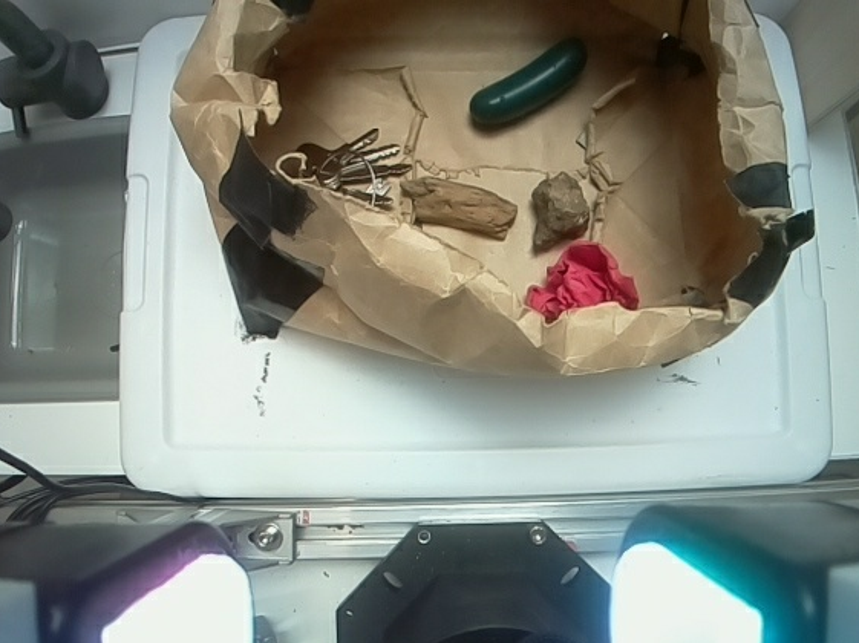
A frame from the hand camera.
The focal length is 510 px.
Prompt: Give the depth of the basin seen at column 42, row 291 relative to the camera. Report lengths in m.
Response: Roughly 0.295 m

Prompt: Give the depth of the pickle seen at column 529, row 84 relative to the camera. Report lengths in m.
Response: Roughly 0.280 m

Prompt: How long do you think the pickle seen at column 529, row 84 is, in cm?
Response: Roughly 8.0 cm

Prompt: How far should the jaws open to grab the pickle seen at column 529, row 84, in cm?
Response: Roughly 2.6 cm

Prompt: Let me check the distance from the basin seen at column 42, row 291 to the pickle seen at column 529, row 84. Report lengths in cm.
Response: Roughly 31.5 cm

